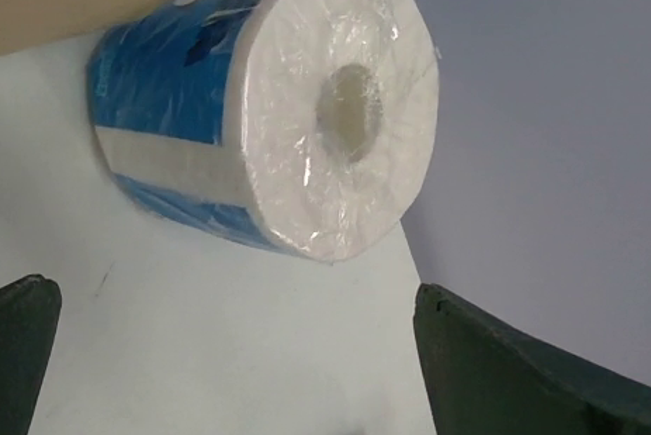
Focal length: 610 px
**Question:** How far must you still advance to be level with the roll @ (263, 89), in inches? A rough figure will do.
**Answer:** 3 inches

